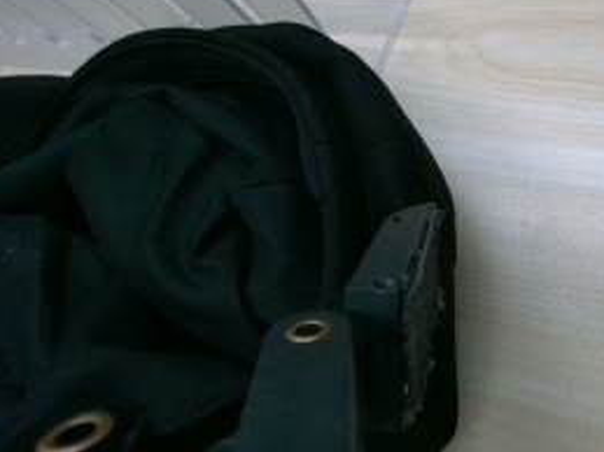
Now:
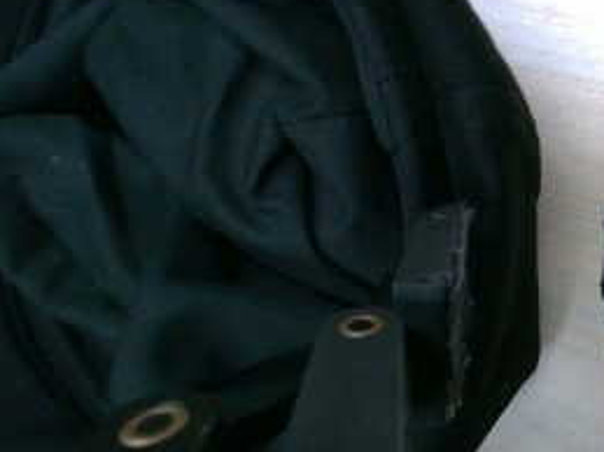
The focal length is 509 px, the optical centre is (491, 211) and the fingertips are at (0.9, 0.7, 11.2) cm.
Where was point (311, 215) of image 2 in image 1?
[244, 275]
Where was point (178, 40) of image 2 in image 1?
[153, 134]
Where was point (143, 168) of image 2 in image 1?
[95, 261]
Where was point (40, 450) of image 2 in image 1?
out of view
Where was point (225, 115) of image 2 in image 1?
[180, 193]
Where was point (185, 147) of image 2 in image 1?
[138, 222]
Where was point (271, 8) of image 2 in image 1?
[238, 110]
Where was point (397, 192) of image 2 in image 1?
[321, 234]
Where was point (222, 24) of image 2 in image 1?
[193, 119]
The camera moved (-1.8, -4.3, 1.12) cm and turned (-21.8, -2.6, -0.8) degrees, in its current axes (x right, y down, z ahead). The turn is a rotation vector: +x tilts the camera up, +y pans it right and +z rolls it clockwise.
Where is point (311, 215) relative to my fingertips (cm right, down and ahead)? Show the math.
Same point in image 1: (244, 275)
Lens distortion: small
Corrected for the turn = (244, 275) rotated by (21.8, 2.6, 0.8) degrees = (267, 75)
Shift in y = 75 - 215 = -140 px
Pixels from centre = 75 - 211 = -136 px
Depth = (focal length * move down - pixels from centre * move ahead) / shift = (509 * (-4.3) - (-136) * 1.12) / (-140) = (-2188.7 - (-152.32)) / (-140) = -2036.38 / (-140) = 14.5 cm
Right of the camera = (x - centre x) * depth / focal length = (311 - 491) * 14.5 / 509 = -5.1 cm
Down from the camera = (y - centre y) * depth / focal length = (215 - 211) * 14.5 / 509 = 0.1 cm
Offset = (right, down, depth) - fingertips = (-5.1, 0.1, 14.5) - (0.9, 0.7, 11.2) = (-6.0, -0.6, 3.3) cm
Is that point where the fingertips would close? no
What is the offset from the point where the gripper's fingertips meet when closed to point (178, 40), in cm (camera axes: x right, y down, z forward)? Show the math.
Same point in image 1: (153, 134)
Lens distortion: small
Corrected for the turn = (153, 134) rotated by (21.8, 2.6, 0.8) degrees = (142, -87)
Shift in y = -87 - 40 = -127 px
Pixels from centre = -87 - 211 = -298 px
Depth = (focal length * move down - pixels from centre * move ahead) / shift = (509 * (-4.3) - (-298) * 1.12) / (-127) = (-2188.7 - (-333.76)) / (-127) = -1854.94 / (-127) = 14.6 cm
Right of the camera: about -9.1 cm
Down from the camera: about -5.0 cm
Offset = (right, down, depth) - fingertips = (-9.1, -5.0, 14.6) - (0.9, 0.7, 11.2) = (-10.0, -5.7, 3.4) cm
Is that point where the fingertips would close? no
